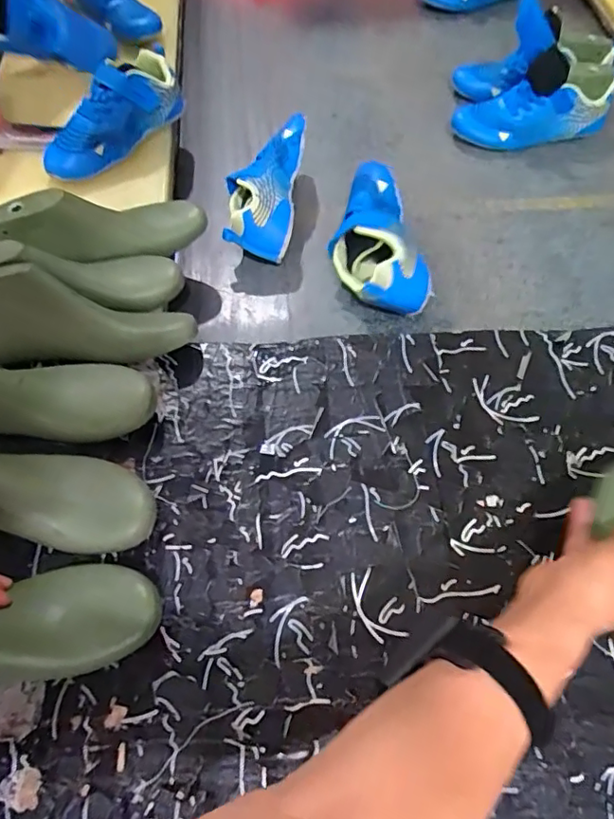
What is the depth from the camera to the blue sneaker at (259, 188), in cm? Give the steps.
Opposite edges: (294, 114), (274, 264)
Physical size across the line of sight ≈ 20.0 cm
Size in the image = √((294 - 274)² + (264 - 114)²) = 151 px
Focal length ≈ 540 px
Depth = focal length × physical size / size in the image = 540 × 20.0 / 151 = 71.5 cm
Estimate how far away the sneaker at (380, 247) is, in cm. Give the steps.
Opposite edges: (361, 163), (418, 313)
Physical size across the line of sight ≈ 19.7 cm
Size in the image = √((418 - 361)² + (313 - 163)²) = 160 px
Depth = focal length × physical size / size in the image = 540 × 19.7 / 160 = 66.5 cm
